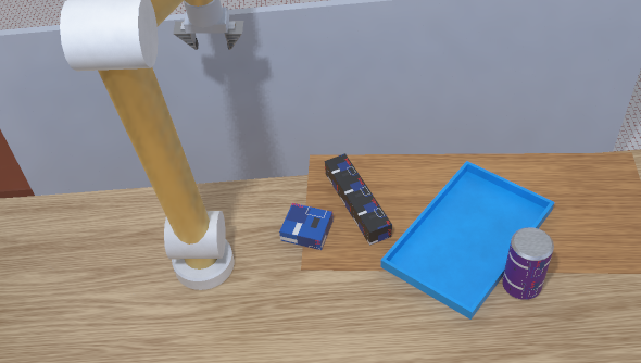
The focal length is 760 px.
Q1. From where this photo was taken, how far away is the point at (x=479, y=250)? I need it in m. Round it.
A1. 1.4m

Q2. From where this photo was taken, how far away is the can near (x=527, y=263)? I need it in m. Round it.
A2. 1.2m

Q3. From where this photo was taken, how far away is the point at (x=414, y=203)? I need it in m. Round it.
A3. 1.5m

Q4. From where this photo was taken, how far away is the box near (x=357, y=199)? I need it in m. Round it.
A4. 1.4m

